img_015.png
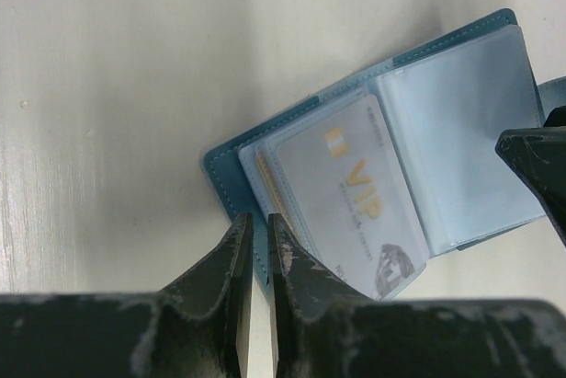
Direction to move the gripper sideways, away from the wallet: left.
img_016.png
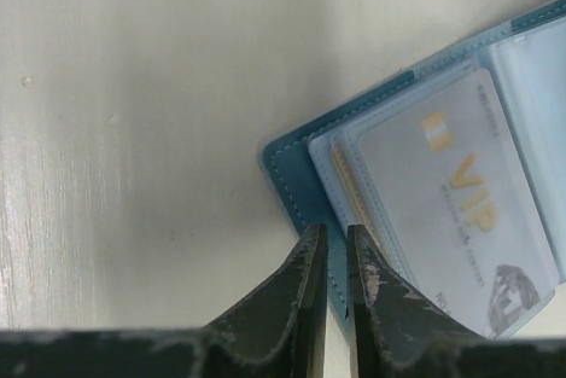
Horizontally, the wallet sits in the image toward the right.
